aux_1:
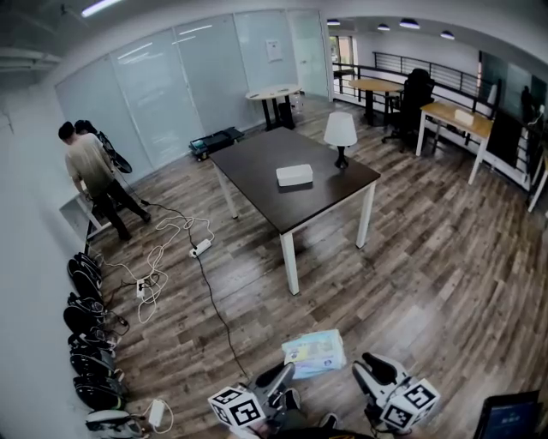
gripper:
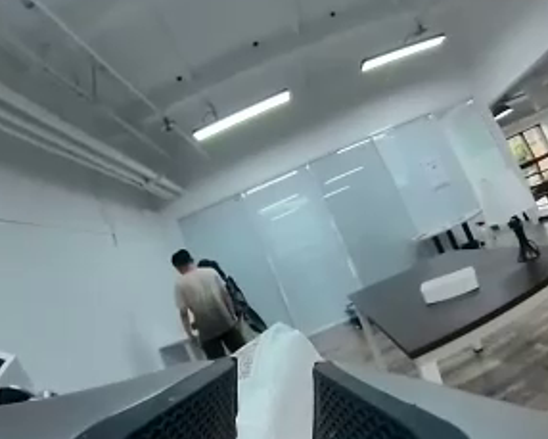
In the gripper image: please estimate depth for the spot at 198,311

Somewhere near 7.7 feet.

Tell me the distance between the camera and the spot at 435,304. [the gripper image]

About 3.2 feet.

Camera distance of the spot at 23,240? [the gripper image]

I'd say 5.9 feet.

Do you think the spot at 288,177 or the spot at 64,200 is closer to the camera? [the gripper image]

Closer: the spot at 64,200

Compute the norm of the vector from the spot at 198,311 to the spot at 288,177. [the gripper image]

approx 7.9 feet

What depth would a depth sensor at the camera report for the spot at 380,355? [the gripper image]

5.7 feet from the camera.

